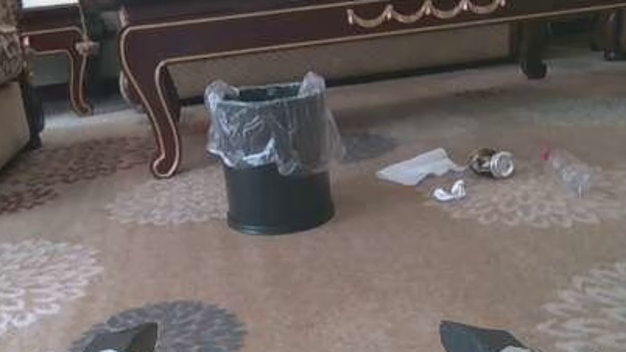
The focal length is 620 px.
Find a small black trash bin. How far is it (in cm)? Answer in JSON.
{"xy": [274, 139], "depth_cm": 115.2}
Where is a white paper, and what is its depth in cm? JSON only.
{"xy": [433, 162], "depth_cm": 149.6}
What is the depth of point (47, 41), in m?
2.750
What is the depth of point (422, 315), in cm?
86.2
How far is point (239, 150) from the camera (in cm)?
118.1
